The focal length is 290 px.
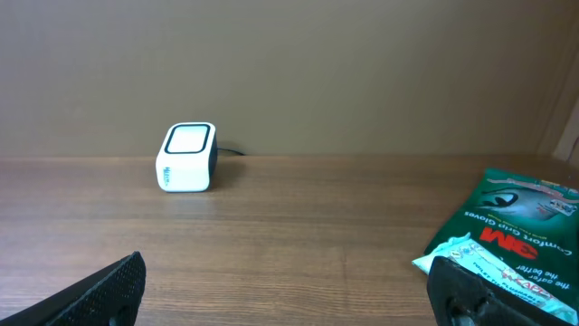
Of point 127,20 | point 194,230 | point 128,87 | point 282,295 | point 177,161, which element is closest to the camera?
point 282,295

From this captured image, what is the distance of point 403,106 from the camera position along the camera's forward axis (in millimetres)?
593

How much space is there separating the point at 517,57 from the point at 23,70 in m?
0.959

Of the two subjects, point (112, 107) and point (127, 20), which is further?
point (112, 107)

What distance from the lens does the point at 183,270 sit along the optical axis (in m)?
0.345

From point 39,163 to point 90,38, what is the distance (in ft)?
0.976

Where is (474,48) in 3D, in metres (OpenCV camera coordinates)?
(0.351, -0.212, 0.543)

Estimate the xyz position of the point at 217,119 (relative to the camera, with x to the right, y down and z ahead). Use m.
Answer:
(-0.145, -0.088, 0.614)

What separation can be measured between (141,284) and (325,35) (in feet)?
1.754

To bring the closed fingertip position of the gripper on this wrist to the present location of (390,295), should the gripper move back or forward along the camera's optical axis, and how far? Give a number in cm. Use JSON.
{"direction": "forward", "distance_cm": 21.3}

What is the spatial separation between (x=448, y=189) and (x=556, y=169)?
0.832ft

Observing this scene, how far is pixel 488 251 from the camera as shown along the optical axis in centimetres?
34.6

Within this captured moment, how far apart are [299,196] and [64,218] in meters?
0.364

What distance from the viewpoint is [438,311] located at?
3.50 inches

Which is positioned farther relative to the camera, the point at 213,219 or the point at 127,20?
the point at 127,20

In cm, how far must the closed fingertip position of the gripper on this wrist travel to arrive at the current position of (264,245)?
29.7

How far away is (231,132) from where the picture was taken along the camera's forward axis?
0.626m

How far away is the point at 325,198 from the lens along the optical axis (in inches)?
18.91

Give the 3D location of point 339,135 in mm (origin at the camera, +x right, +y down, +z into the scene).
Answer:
(112, -56, 622)

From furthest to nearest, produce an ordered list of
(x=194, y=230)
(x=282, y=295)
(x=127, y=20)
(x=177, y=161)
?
(x=127, y=20) → (x=177, y=161) → (x=194, y=230) → (x=282, y=295)

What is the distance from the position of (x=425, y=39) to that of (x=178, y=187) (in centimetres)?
51.8

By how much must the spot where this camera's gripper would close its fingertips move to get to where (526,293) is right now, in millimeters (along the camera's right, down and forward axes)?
(220, 86, 172)

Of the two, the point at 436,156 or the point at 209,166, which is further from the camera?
the point at 436,156

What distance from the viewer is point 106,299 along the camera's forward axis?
0.246 feet

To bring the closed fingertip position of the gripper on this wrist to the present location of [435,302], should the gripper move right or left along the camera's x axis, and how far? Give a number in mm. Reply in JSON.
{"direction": "right", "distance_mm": 46}

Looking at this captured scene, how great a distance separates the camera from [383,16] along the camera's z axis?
0.523 m

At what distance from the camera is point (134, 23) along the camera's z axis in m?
0.537
